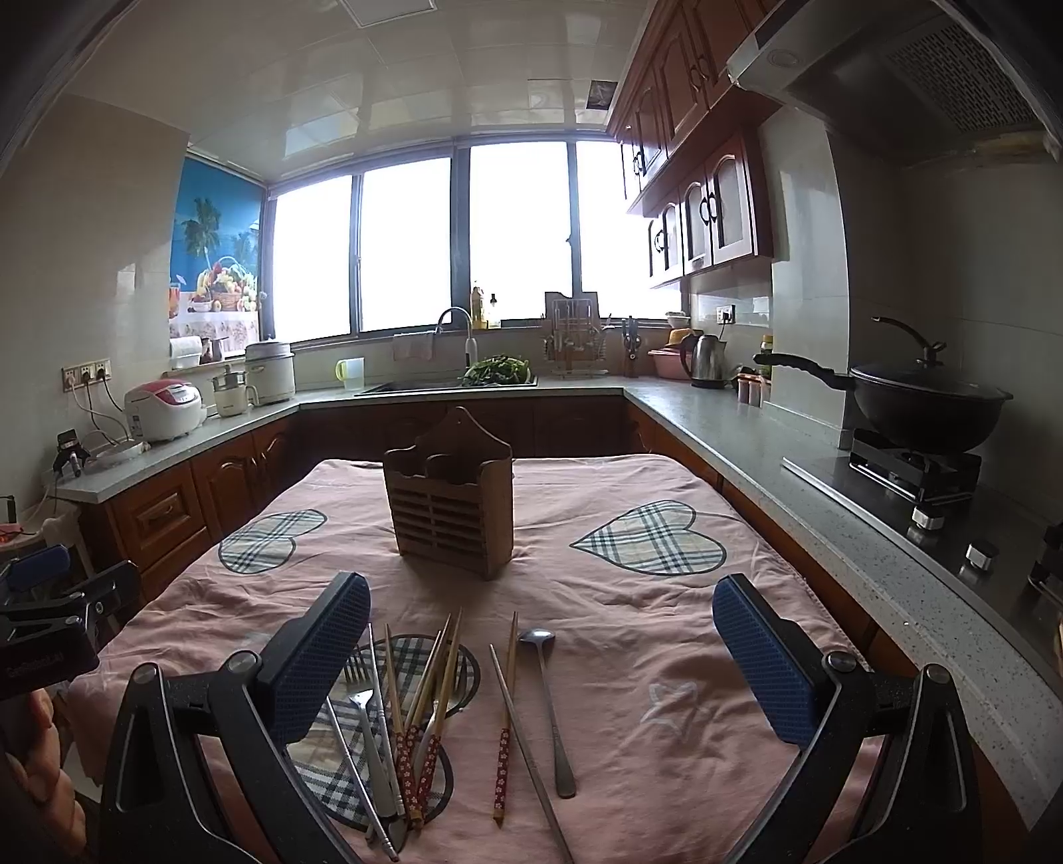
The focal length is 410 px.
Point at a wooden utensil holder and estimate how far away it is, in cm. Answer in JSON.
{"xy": [452, 506], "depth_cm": 45.4}
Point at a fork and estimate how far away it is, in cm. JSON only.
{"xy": [363, 703], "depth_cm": 27.0}
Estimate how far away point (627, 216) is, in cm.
198.0
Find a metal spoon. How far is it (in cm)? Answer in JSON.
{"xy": [546, 703], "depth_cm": 28.2}
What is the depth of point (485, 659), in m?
0.331
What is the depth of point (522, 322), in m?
2.189
